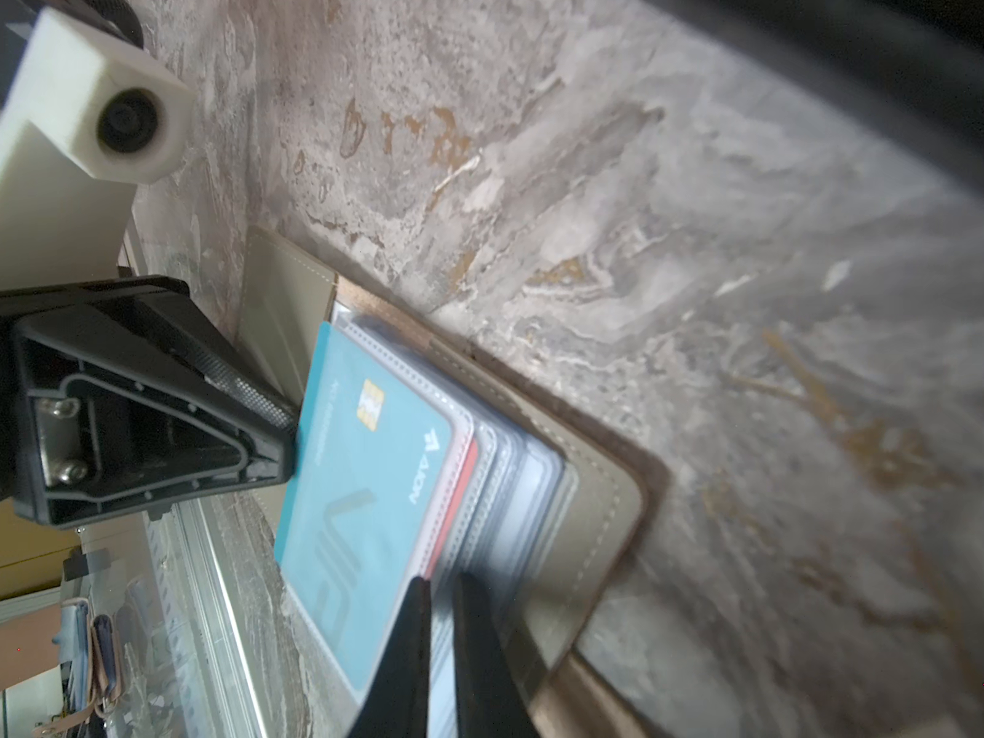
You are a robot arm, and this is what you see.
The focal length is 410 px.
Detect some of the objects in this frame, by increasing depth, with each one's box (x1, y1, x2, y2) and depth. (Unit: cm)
beige leather card holder: [238, 228, 645, 696]; 7.8 cm
light blue plastic card: [275, 323, 454, 697]; 10.6 cm

